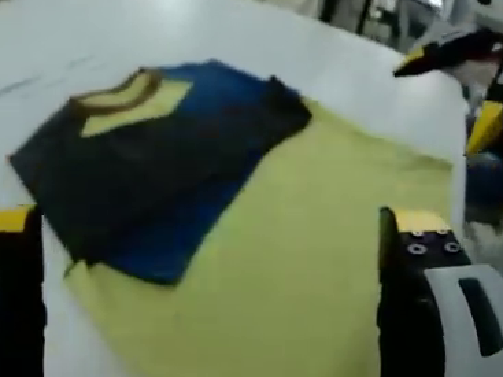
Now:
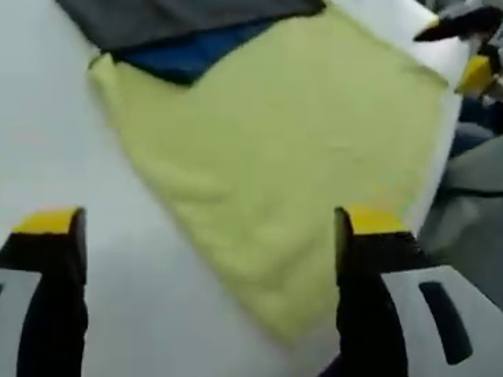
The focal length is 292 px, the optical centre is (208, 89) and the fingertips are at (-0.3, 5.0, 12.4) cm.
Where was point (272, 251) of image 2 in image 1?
out of view
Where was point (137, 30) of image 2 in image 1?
[106, 211]
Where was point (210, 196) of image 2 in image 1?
out of view
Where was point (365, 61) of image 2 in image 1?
[362, 178]
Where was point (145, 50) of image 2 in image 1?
[121, 237]
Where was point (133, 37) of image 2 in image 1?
[104, 223]
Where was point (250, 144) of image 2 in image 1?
[250, 339]
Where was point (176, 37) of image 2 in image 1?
[151, 212]
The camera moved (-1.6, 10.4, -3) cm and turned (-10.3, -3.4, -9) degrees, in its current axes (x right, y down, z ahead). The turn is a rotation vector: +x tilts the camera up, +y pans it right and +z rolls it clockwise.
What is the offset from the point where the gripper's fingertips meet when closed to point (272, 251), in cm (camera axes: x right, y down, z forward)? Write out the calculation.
In image 1: out of view, so can't triangulate
Depth ≈ 14.3 cm
Right of the camera ≈ 3.6 cm
Down from the camera ≈ 9.1 cm
Offset = (right, down, depth) - fingertips = (3.6, 9.1, 14.3) - (-0.3, 5.0, 12.4) = (3.9, 4.1, 1.9) cm
Between the fingers? no
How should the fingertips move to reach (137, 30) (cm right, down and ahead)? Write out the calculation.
In image 1: (106, 211)
Lens distortion: too large to triangulate
Depth ≈ 26.0 cm
Right of the camera ≈ -6.5 cm
Down from the camera ≈ -5.4 cm
Offset = (right, down, depth) - fingertips = (-6.5, -5.4, 26.0) - (-0.3, 5.0, 12.4) = (-6.2, -10.4, 13.6) cm
Between the fingers? no
